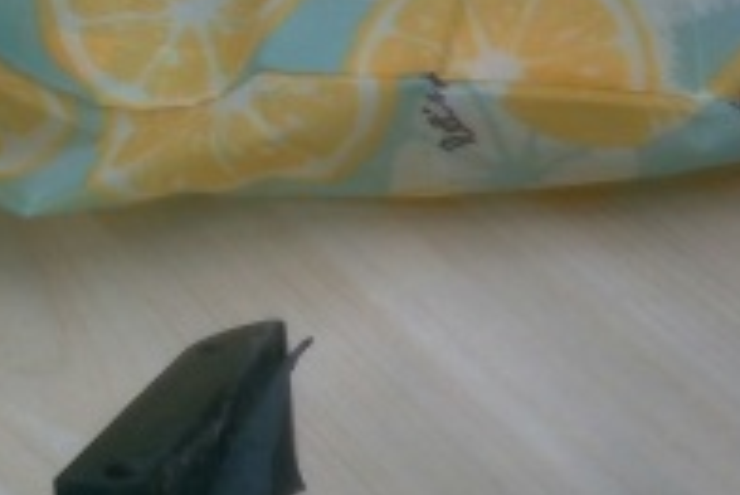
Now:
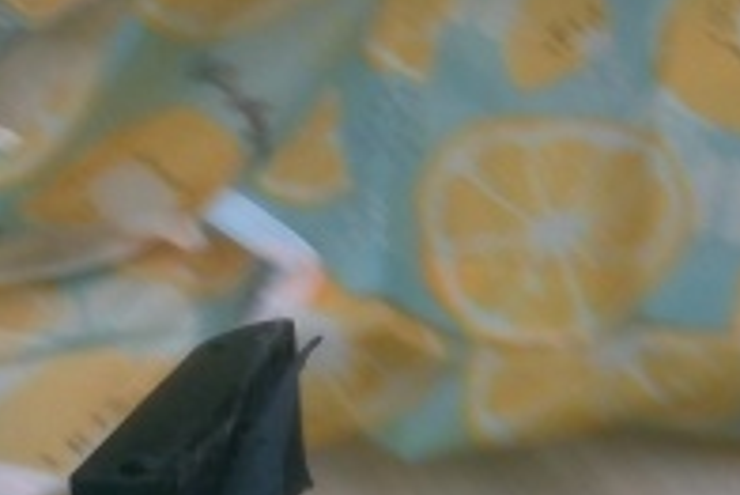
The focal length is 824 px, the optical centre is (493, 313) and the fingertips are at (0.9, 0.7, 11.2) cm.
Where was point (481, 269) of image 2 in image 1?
[114, 43]
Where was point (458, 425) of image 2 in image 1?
[84, 183]
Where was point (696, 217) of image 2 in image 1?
out of view
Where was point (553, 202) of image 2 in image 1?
out of view
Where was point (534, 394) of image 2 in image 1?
[156, 146]
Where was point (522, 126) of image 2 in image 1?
out of view
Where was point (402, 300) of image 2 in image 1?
[4, 54]
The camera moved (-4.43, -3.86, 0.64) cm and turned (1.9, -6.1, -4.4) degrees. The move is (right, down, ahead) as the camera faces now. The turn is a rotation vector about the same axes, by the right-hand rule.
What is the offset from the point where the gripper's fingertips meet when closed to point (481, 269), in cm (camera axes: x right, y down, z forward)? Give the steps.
In image 1: (114, 43)
Lens distortion: small
With the camera's turn undone = (114, 43) rotated by (-1.9, 6.1, 4.4) degrees = (238, 60)
Disparity in x = 238 - 481 = -243 px
Pixels from centre = 238 - 493 = -255 px
Depth = (focal length * move right - pixels from centre * move ahead) / disparity = (824 * (-4.43) - (-255) * 0.64) / (-243) = (-3650.32 - (-163.2)) / (-243) = -3487.12 / (-243) = 14.4 cm
Right of the camera = (x - centre x) * depth / focal length = (481 - 493) * 14.4 / 824 = -0.2 cm
Down from the camera = (y - centre y) * depth / focal length = (269 - 313) * 14.4 / 824 = -0.8 cm
From the fingertips = (right, down, depth) - fingertips = (-0.2, -0.8, 14.4) - (0.9, 0.7, 11.2) = (-1.1, -1.5, 3.2) cm
Between the fingers? no
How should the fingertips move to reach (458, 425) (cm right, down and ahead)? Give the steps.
In image 1: (84, 183)
Lens distortion: small
With the camera's turn undone = (84, 183) rotated by (-1.9, 6.1, 4.4) degrees = (199, 190)
Disparity in x = 199 - 458 = -259 px
Pixels from centre = 199 - 493 = -294 px
Depth = (focal length * move right - pixels from centre * move ahead) / disparity = (824 * (-4.43) - (-294) * 0.64) / (-259) = (-3650.32 - (-188.16)) / (-259) = -3462.16 / (-259) = 13.4 cm
Right of the camera = (x - centre x) * depth / focal length = (458 - 493) * 13.4 / 824 = -0.6 cm
Down from the camera = (y - centre y) * depth / focal length = (425 - 313) * 13.4 / 824 = 1.8 cm
From the fingertips = (right, down, depth) - fingertips = (-0.6, 1.8, 13.4) - (0.9, 0.7, 11.2) = (-1.5, 1.1, 2.2) cm
Between the fingers? no
